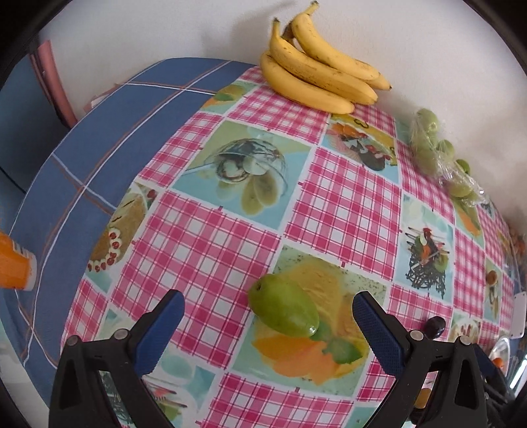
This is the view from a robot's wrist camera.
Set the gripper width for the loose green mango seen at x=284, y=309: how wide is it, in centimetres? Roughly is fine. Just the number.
4
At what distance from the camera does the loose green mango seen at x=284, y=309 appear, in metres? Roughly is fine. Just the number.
0.12
